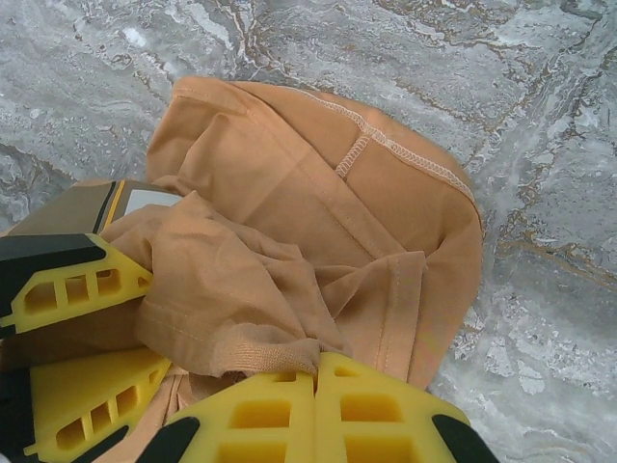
What is the distance between the camera and the surface at (384, 359) in millimeters? A rough figure will do. Tell me briefly.
It's about 198 mm away.

What's the distance to the surface at (299, 149) from the camera position in millimeters? A rough figure will do. Tell me briefly.
256 mm or so.

Please report the distance between the lens and the surface at (298, 382). I need it in millimeters. A rough figure will do. Tell me briefly.
The surface at (298, 382) sits about 76 mm away.

